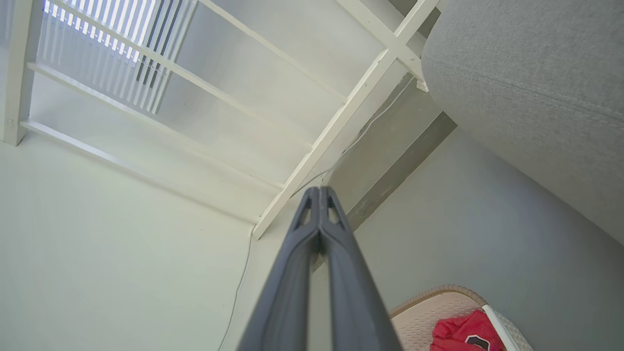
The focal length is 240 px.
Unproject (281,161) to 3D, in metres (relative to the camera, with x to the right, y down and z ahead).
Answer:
(-0.130, -0.056, 1.046)

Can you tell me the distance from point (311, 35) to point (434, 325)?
891 mm

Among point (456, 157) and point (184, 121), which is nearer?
point (456, 157)

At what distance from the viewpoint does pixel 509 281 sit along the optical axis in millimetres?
391

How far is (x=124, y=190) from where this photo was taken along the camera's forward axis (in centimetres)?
79.2

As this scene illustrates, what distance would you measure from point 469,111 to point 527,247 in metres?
0.280

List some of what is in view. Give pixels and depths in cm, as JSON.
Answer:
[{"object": "basket", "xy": [438, 307], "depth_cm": 37.8}]

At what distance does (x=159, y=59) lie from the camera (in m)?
0.616

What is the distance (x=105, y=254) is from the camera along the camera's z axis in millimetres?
734

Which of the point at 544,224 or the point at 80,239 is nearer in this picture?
the point at 544,224

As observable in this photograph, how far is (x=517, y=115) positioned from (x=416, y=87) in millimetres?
593

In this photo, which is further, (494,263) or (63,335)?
(63,335)

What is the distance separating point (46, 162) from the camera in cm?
70.7

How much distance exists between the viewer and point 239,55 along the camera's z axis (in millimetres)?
842

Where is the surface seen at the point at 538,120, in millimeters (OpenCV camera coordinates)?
(194, -46, 194)

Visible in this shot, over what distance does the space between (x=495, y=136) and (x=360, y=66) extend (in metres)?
0.720

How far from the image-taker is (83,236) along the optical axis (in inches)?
28.27

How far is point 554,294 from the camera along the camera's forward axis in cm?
33.4
